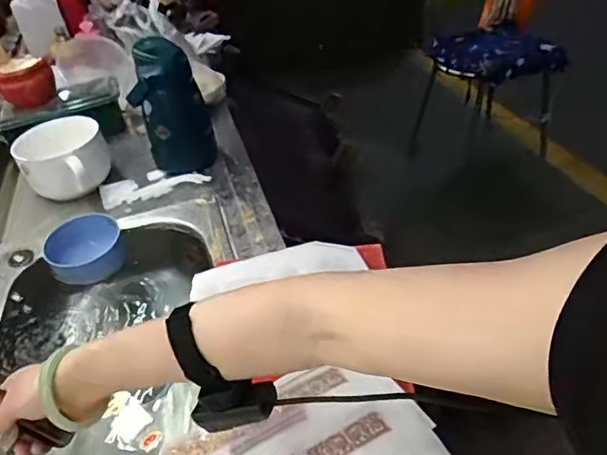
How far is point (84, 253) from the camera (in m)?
0.743
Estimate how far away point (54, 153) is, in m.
0.847
